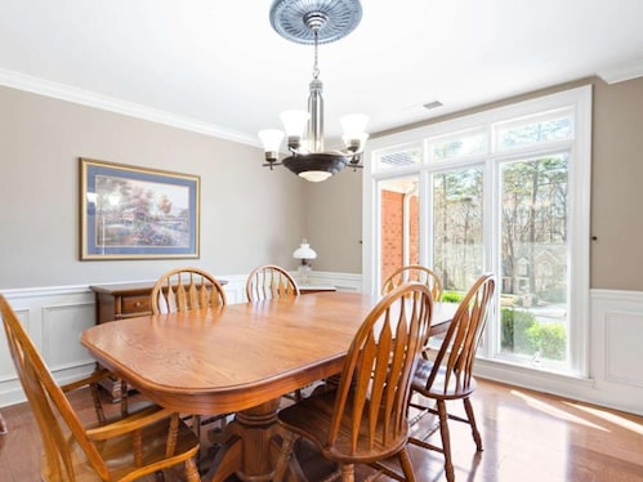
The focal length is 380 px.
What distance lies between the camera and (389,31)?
2308mm

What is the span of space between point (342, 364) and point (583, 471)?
1.61 meters

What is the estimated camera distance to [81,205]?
9.66 ft

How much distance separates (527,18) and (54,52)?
114 inches

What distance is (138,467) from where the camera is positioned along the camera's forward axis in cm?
111

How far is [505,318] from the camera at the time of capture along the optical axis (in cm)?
347

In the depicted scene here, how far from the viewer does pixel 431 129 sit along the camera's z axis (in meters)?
3.86

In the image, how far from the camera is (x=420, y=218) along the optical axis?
3.96 meters

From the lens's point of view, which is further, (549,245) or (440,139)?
(440,139)

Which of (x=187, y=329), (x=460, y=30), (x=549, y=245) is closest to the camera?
(x=187, y=329)

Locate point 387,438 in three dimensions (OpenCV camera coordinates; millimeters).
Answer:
(232, 713, 1359)

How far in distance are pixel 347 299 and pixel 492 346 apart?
5.39ft

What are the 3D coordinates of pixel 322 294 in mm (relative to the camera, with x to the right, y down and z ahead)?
(0, 424, 2956)

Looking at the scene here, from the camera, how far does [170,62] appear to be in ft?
8.37

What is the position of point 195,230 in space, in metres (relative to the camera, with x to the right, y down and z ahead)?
(-1.29, -0.11, 3.73)

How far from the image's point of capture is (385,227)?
4.28m

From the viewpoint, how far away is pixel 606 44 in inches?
102

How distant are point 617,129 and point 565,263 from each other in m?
1.04

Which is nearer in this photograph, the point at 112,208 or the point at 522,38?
the point at 522,38

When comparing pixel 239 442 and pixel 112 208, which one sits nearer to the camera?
pixel 239 442

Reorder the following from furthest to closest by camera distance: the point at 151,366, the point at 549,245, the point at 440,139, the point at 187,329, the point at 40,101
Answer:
the point at 440,139
the point at 549,245
the point at 40,101
the point at 187,329
the point at 151,366

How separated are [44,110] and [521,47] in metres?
3.44

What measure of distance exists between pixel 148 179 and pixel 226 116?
37.8 inches
